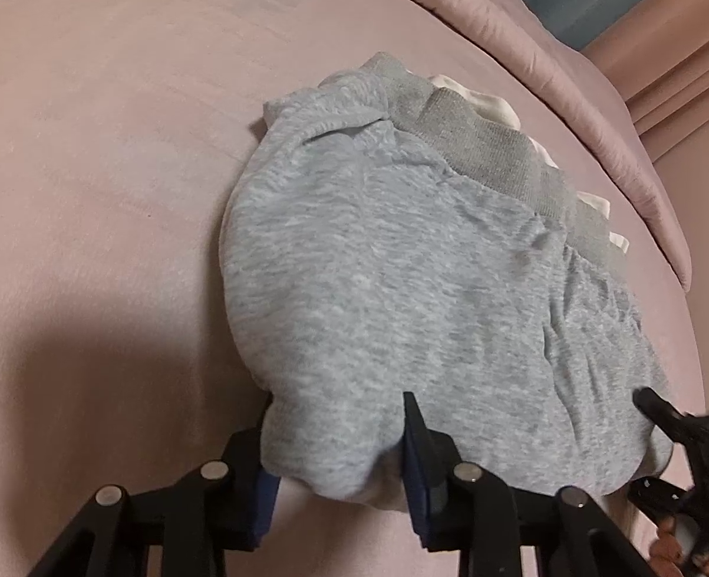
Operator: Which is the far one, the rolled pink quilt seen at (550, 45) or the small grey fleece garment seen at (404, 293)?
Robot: rolled pink quilt
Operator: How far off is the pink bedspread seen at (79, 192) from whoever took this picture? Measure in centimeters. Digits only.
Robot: 11.1
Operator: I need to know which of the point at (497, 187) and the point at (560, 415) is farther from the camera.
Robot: point at (497, 187)
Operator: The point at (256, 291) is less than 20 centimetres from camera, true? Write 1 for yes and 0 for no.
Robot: 1
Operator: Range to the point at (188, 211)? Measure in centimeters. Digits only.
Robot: 13.2
